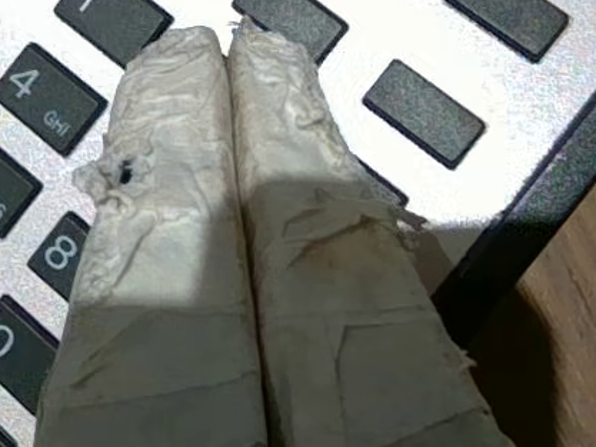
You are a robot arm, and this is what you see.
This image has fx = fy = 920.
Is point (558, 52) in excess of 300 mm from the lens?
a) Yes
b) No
b
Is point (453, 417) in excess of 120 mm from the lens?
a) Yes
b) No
b
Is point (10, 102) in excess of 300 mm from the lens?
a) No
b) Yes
a
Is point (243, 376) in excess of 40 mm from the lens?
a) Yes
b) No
a
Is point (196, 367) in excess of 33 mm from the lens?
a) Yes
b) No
a
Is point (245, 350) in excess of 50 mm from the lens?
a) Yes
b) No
a
